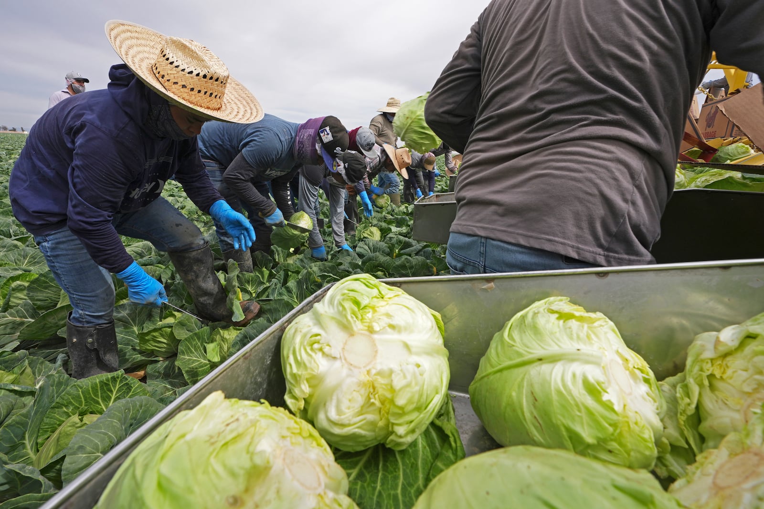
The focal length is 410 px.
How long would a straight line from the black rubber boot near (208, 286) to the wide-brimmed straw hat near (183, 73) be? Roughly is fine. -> 723 mm
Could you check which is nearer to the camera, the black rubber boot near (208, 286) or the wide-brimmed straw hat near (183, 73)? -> the wide-brimmed straw hat
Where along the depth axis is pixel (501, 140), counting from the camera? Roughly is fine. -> 812 mm
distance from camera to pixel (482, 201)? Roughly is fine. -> 806 mm
